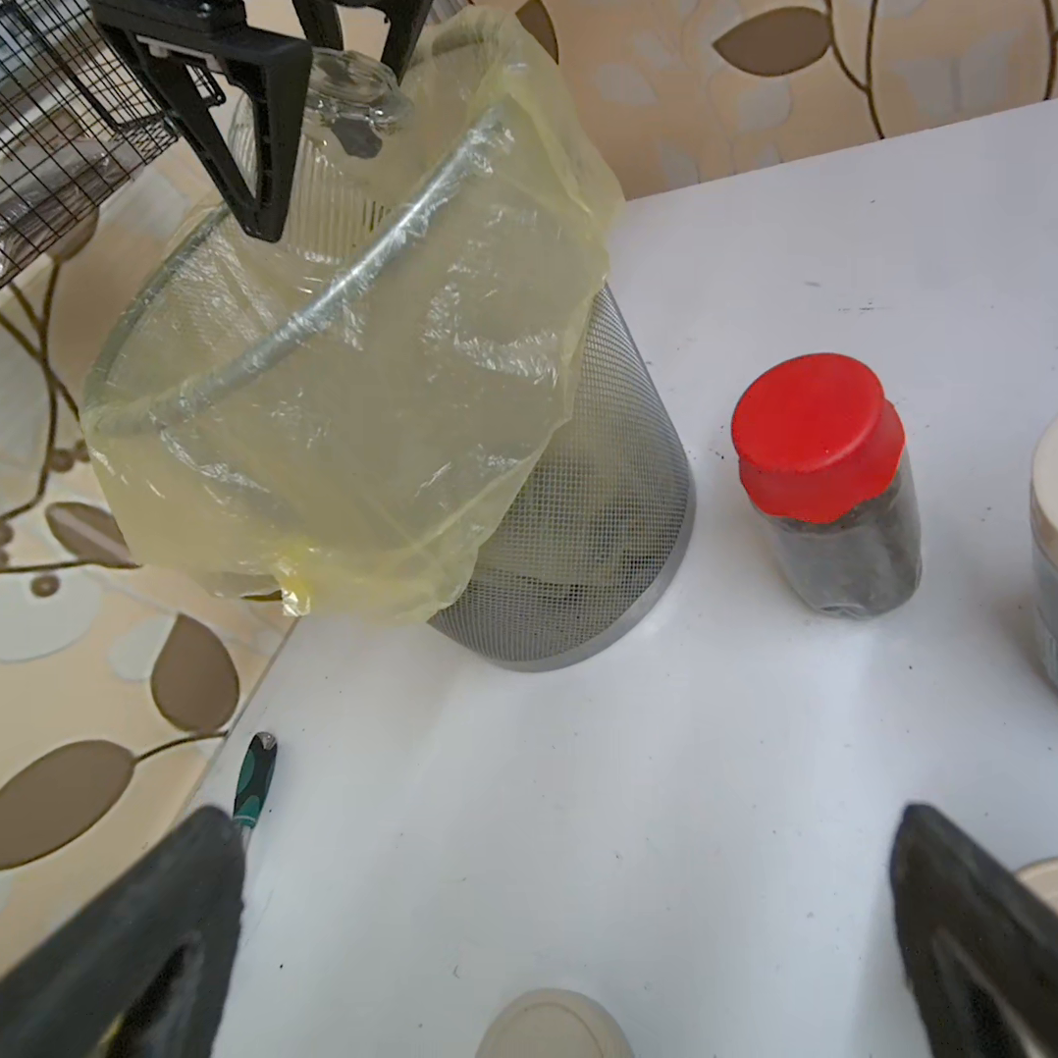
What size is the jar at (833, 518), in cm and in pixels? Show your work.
Physical size ≈ 13.2 cm
Opposite edges: (803, 356), (852, 617)
Size in the image = √((852 - 803)² + (617 - 356)²) = 266 px
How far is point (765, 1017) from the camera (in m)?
0.28
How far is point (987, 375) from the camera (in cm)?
39.7
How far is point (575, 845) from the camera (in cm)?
35.8
